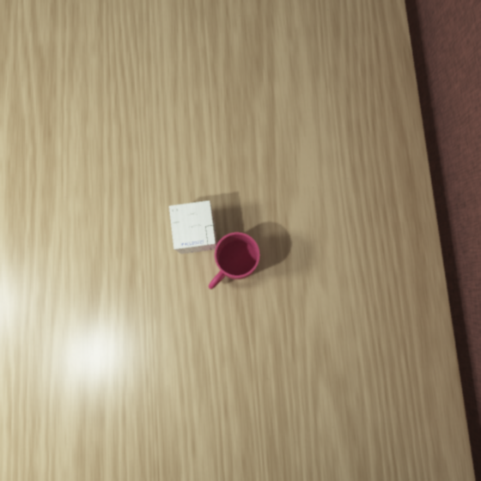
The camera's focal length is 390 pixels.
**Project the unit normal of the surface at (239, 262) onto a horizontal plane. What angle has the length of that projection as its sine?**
0°

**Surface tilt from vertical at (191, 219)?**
90°

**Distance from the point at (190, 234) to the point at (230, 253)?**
101 mm

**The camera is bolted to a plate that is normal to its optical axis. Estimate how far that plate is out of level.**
8°

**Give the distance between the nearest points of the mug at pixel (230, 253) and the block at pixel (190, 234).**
5 mm

